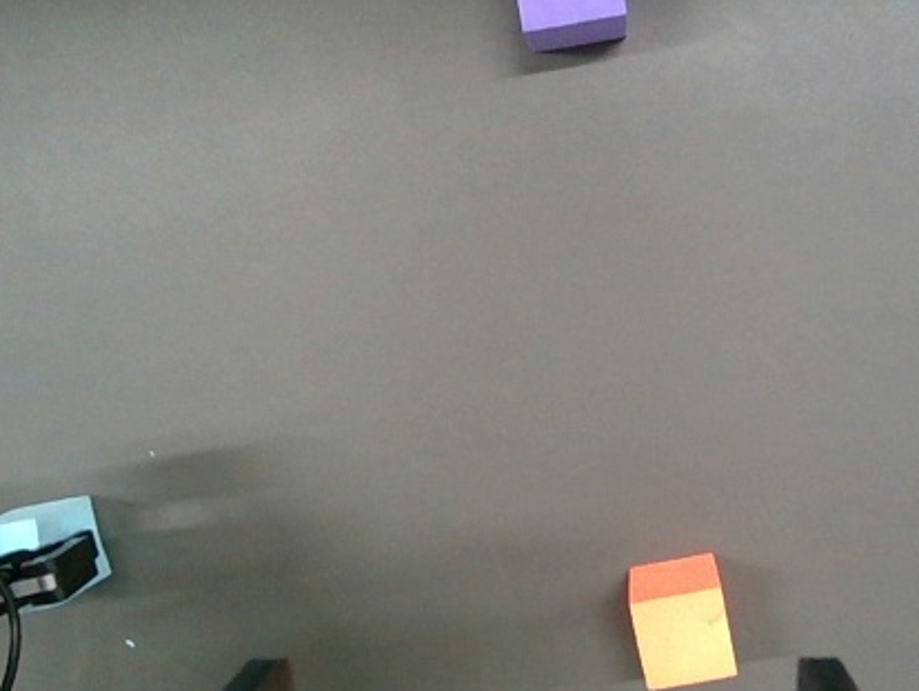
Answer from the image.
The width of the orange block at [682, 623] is six centimetres.
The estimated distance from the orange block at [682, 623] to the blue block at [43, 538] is forty-five centimetres.
